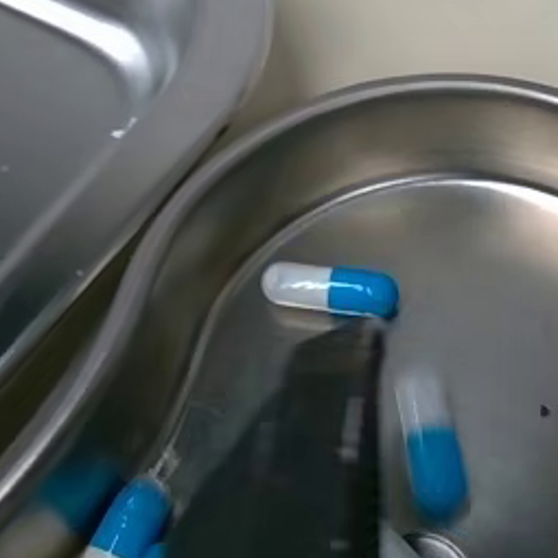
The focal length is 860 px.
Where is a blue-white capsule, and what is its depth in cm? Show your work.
Position in the image: (344, 292)
Edges: (261, 284), (396, 294)
Size in pixels = sqrt((396 - 261)**2 + (294 - 284)**2) = 135 px
True size ~ 2.2 cm
Distance from the camera = focal length * true size / size in pixels = 860 * 2.2 / 135 = 14.0 cm
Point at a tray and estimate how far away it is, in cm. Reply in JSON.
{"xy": [515, 204], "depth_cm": 14.4}
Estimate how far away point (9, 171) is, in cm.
15.8
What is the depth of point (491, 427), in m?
0.13
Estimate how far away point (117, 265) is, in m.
0.12
